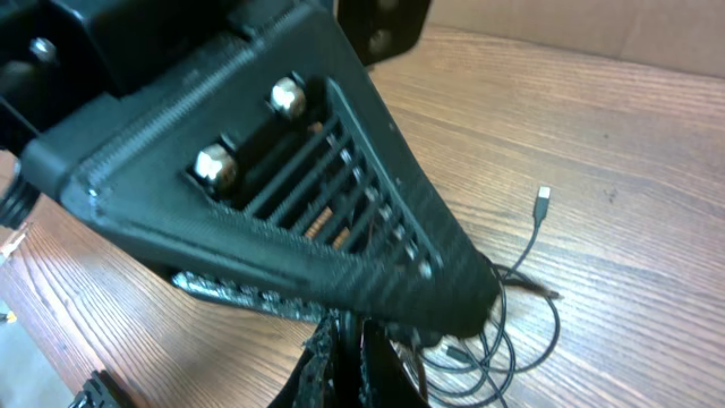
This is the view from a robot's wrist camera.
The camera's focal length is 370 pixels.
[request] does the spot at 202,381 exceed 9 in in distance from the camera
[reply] yes
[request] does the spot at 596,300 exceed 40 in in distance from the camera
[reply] no
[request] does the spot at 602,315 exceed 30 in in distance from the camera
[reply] no
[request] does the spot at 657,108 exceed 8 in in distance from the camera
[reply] yes
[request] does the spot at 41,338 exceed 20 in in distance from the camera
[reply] yes
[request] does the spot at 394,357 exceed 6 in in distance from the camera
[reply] no
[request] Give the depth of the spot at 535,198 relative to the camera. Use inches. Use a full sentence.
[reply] Judging by eye, the spot at 535,198 is 17.9 in from the camera.
